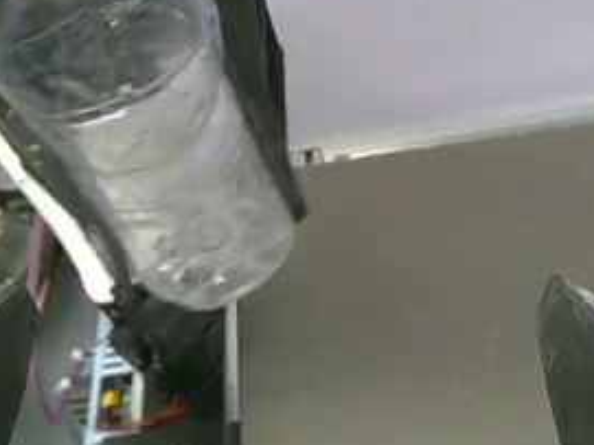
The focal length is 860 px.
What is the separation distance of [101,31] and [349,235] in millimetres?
635

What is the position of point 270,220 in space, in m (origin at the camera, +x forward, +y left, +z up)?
(0.286, 0.009, 0.001)

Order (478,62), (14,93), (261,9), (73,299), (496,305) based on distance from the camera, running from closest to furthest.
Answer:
(14,93)
(261,9)
(496,305)
(73,299)
(478,62)

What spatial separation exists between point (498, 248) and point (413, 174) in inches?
4.96

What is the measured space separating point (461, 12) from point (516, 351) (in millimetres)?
345

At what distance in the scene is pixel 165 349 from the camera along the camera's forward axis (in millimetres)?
634

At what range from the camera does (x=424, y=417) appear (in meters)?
0.69

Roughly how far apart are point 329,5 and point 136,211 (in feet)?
2.08

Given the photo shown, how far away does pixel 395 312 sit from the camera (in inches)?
29.71

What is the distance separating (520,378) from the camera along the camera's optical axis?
2.278 ft

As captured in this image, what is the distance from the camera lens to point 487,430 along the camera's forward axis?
0.67 meters

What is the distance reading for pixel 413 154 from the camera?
0.88 meters

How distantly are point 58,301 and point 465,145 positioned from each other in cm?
42.9

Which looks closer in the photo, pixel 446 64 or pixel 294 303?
pixel 294 303

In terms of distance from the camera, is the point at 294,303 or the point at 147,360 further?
the point at 294,303

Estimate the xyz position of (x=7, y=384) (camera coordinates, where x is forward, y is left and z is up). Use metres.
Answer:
(0.137, 0.046, -0.025)

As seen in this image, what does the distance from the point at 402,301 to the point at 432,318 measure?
0.03 m

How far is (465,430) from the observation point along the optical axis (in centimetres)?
67.3

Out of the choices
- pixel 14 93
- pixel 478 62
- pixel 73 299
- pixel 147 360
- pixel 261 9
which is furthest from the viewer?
pixel 478 62

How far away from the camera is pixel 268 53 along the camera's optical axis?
276 mm

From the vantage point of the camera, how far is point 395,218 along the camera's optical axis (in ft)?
2.70

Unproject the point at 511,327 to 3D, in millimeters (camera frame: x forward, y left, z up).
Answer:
(726, -181, -88)

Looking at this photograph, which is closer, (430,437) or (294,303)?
(430,437)
